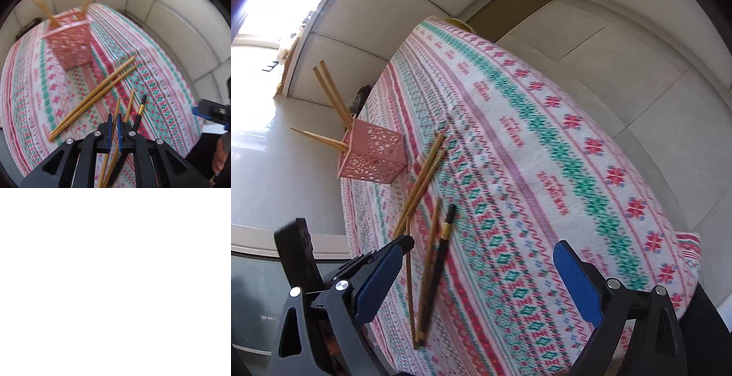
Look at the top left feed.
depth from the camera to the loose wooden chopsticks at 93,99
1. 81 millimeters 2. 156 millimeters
2
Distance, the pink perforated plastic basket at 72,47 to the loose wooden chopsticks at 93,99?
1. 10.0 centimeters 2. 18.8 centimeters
1
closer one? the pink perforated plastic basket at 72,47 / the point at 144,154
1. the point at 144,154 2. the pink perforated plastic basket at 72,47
1
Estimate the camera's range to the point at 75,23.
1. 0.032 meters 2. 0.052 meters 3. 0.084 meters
3
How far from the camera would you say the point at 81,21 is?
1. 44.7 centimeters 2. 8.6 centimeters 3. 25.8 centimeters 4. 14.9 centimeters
2
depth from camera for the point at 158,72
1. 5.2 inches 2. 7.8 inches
2
